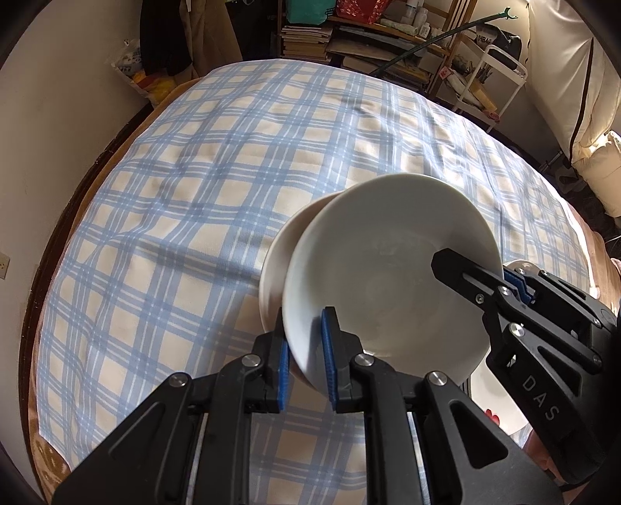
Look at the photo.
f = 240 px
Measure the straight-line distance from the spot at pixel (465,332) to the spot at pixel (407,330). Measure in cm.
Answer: around 3.9 centimeters
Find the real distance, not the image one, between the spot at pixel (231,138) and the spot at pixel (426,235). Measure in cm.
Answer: around 22.6 centimeters
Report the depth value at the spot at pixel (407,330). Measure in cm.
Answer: around 13.7 centimeters
